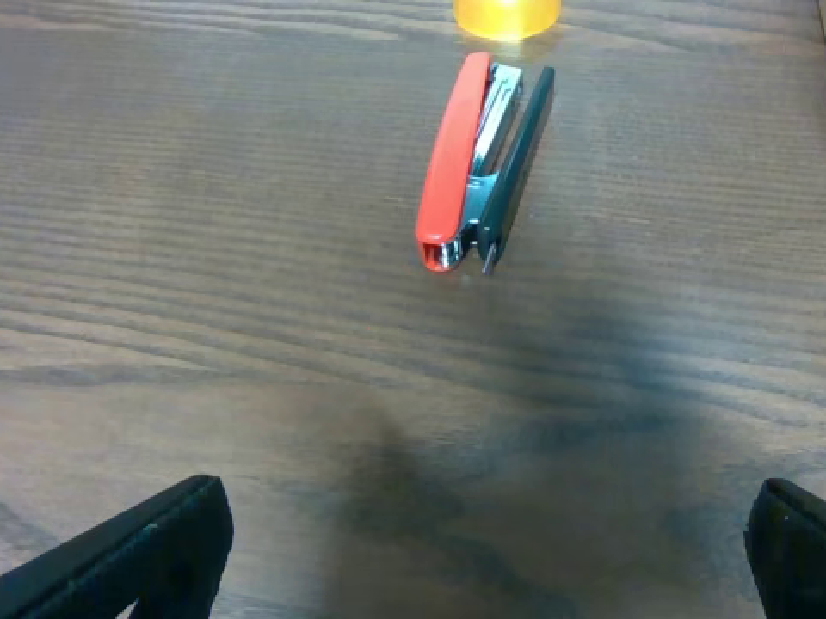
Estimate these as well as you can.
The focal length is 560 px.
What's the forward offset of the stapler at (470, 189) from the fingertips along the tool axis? 13.2 centimetres
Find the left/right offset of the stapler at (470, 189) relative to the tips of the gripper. 0.5 centimetres left
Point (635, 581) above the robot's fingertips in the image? no
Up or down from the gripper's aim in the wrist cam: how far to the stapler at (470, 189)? 2.2 centimetres up
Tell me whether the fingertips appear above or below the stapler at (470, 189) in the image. below
